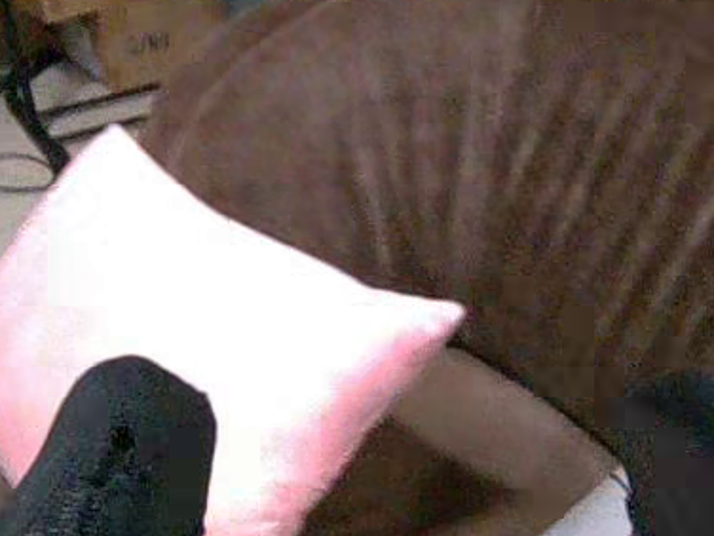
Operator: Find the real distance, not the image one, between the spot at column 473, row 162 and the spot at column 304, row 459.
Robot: approx. 13.2 in
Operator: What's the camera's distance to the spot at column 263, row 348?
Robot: approx. 18.8 in
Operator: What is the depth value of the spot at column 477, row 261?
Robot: approx. 27.6 in
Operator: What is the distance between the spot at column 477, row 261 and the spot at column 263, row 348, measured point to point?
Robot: approx. 11.2 in
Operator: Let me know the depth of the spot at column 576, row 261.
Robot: approx. 25.1 in
